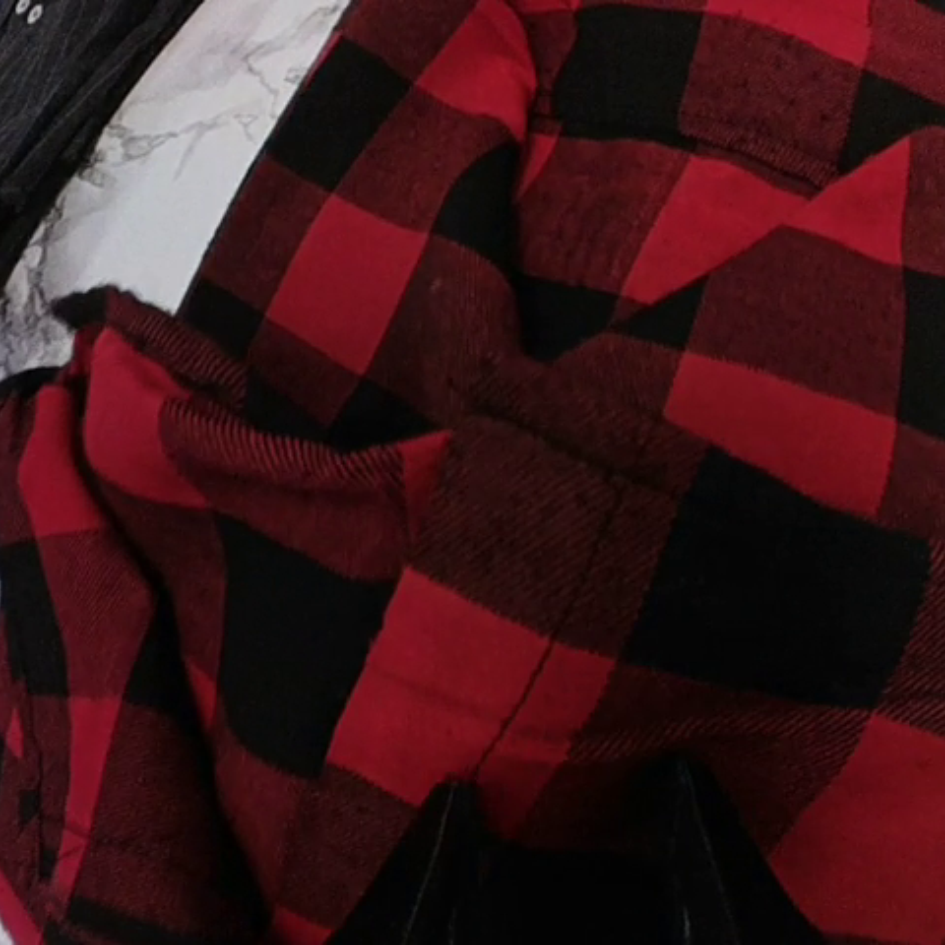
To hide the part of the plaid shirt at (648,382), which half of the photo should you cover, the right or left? right
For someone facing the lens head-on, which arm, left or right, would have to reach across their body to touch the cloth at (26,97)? left
